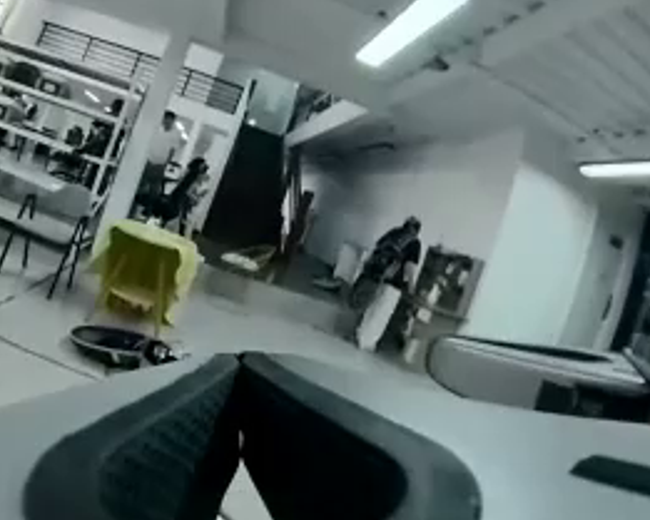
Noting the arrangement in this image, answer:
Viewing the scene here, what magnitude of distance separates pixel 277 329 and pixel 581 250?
352.1 centimetres

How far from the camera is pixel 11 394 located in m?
1.265

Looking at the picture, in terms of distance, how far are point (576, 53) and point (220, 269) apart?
11.989 feet

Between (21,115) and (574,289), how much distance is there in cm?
627.0

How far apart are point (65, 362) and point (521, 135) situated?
14.200ft

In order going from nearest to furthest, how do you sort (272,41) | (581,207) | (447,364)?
(447,364) < (272,41) < (581,207)

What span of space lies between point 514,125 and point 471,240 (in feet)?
4.209

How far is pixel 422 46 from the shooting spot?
2.902 metres

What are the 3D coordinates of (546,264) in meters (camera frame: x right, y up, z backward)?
(2.403, -0.130, -4.037)

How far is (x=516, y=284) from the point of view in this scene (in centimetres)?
393.8

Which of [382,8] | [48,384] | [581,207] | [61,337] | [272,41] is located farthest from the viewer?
[581,207]

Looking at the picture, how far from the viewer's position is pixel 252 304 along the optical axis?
405.5 cm

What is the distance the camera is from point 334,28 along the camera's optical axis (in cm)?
296.2

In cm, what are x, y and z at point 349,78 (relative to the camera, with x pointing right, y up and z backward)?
(34.6, 201.5, -394.4)

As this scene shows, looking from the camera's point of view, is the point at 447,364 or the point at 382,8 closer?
the point at 447,364

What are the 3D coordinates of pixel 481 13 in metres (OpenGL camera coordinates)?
(1.170, 1.613, -2.228)

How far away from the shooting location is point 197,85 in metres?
4.989

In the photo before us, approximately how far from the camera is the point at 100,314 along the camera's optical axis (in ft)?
7.687

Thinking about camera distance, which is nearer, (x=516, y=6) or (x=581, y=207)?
(x=516, y=6)

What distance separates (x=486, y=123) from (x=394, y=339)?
257.9 cm

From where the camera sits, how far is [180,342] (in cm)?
258.8

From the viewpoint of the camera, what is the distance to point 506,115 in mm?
3614

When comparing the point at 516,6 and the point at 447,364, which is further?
the point at 516,6
